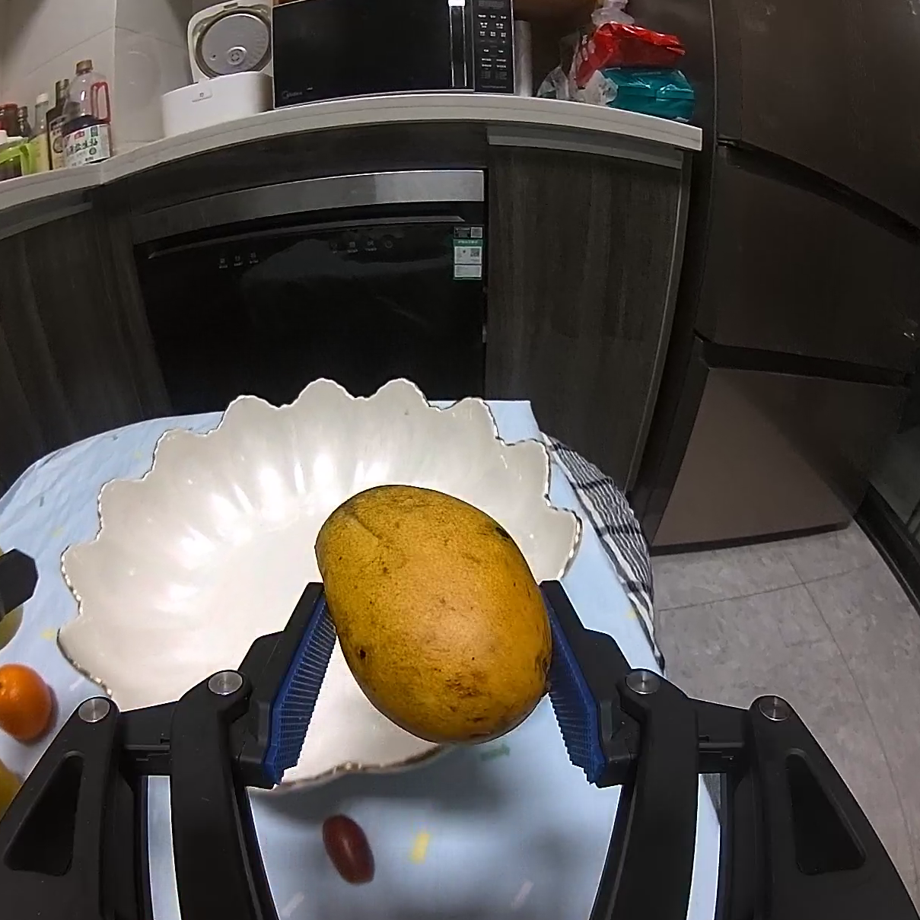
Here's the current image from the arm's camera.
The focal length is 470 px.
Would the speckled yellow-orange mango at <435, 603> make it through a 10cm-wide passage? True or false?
true

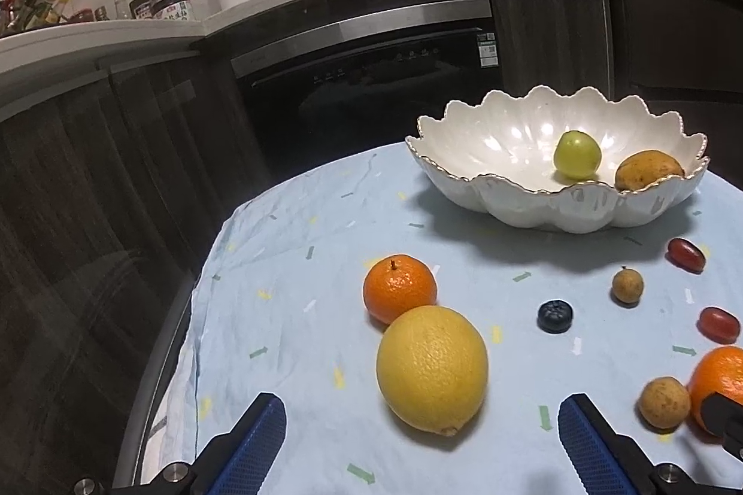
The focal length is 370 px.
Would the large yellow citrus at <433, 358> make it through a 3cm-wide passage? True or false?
false

